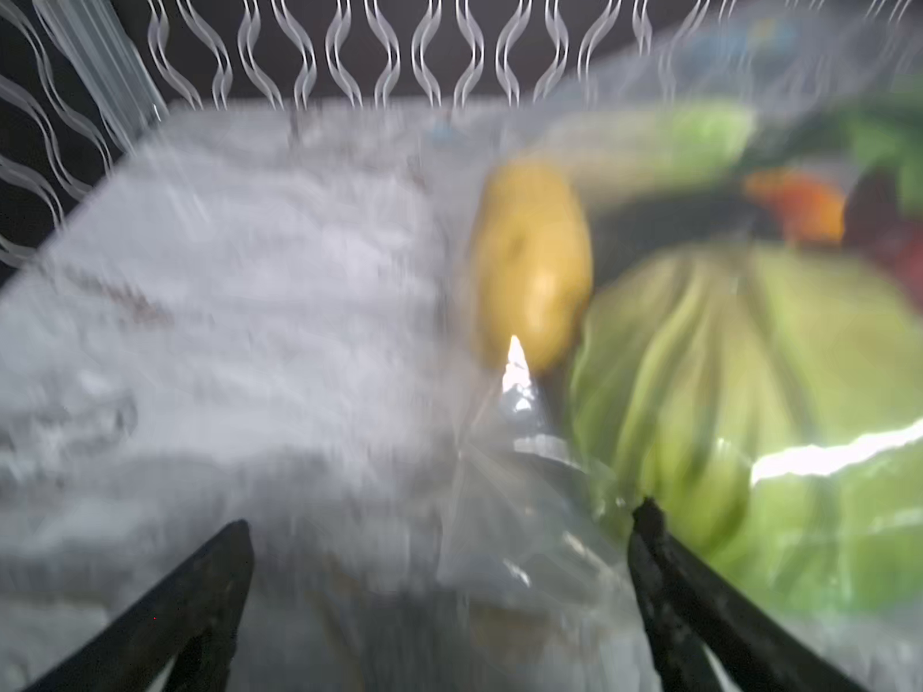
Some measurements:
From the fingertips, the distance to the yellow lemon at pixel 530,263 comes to nine centimetres.
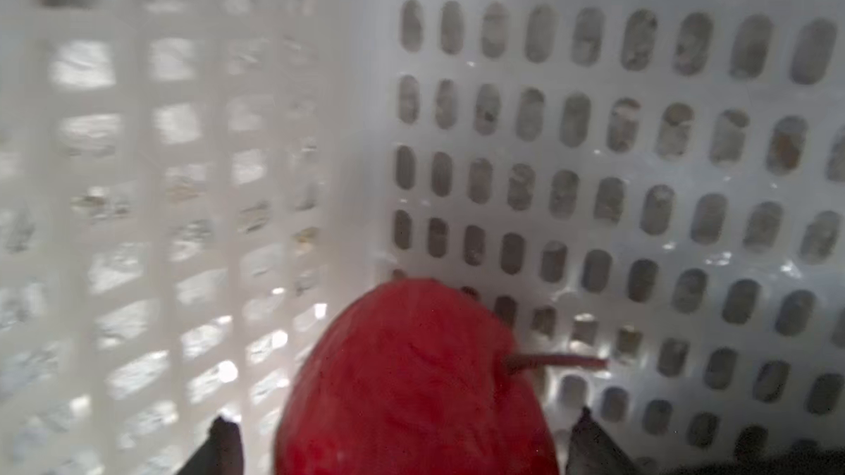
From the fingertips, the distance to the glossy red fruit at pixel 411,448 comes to one centimetre.
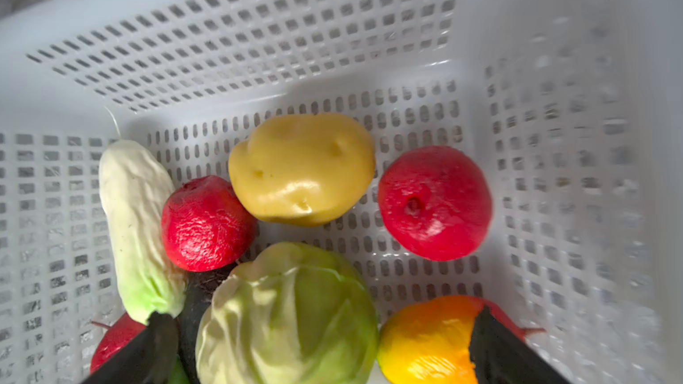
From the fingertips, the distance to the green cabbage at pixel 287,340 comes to five centimetres.
